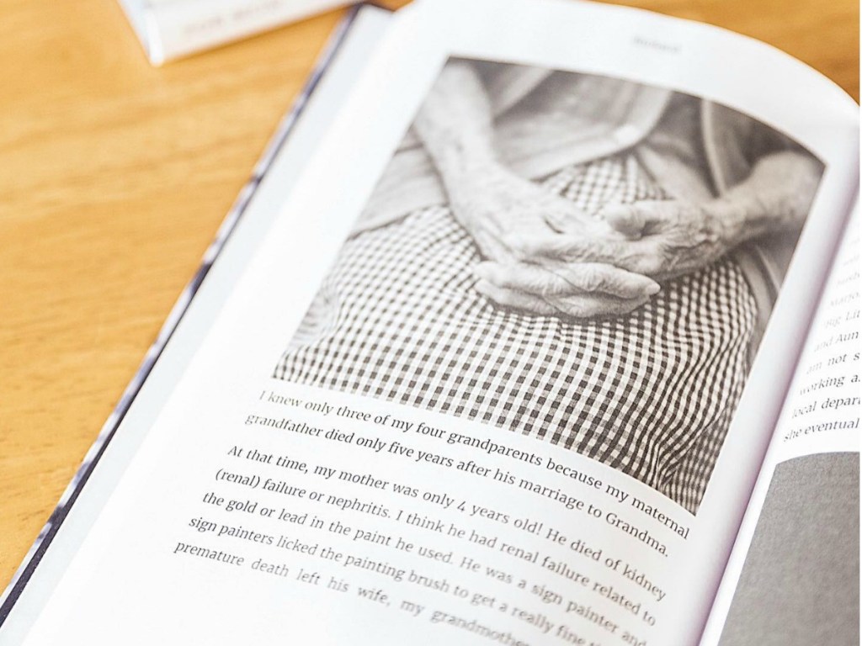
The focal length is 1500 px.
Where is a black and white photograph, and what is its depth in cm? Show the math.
Position in the image: (566, 269)
Edge pixels: (316, 299), (798, 235)
Span in pixels = √((798 - 316)² + (299 - 235)²) = 486 px
Real span ≈ 11.5 cm
Distance = focal length × real span / span in pixels = 1500 × 11.5 / 486 = 35.5 cm
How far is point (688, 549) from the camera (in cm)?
32.5
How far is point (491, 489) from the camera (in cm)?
32.3
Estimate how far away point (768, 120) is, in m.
0.377
